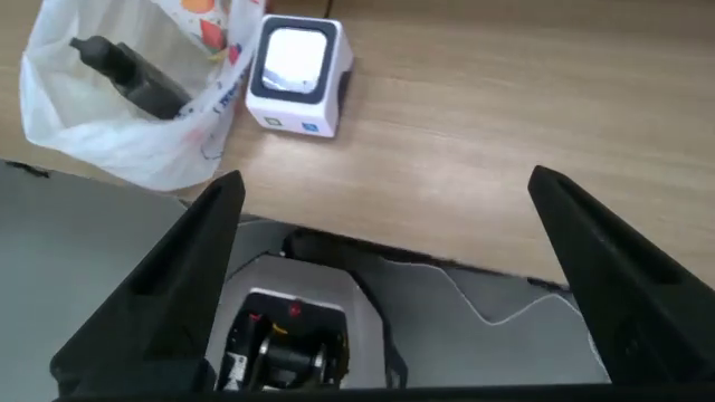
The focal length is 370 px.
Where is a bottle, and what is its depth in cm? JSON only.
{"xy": [145, 85], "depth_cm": 38.0}
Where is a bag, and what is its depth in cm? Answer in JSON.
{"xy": [83, 122], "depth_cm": 39.1}
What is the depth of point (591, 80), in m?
0.39
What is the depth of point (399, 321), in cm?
109.8
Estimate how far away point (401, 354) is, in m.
1.08
